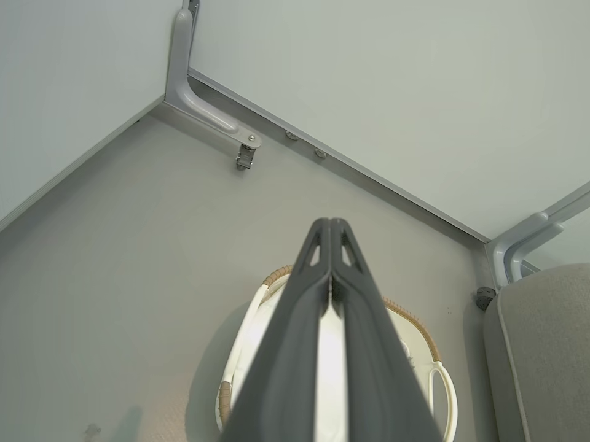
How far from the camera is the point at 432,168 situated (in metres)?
0.712

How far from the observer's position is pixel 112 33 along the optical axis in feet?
1.252

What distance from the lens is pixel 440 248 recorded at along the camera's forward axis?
831 millimetres

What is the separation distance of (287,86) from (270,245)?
353 millimetres

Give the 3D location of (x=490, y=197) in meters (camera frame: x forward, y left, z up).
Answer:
(0.726, -0.501, 0.061)

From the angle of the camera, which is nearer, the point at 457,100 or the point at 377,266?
the point at 457,100

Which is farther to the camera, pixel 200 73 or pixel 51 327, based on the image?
pixel 200 73

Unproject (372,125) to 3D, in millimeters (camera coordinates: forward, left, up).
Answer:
(673, -180, 221)

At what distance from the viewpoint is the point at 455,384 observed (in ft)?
1.973

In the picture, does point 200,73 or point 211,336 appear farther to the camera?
point 200,73

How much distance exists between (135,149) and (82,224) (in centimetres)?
19.0

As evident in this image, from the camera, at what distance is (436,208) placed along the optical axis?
796 mm

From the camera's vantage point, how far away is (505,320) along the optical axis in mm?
588

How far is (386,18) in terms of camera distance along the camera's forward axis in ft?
1.691

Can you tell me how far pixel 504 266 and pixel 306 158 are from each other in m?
0.648

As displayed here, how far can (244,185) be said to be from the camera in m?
0.673

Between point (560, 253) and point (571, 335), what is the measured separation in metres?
0.467
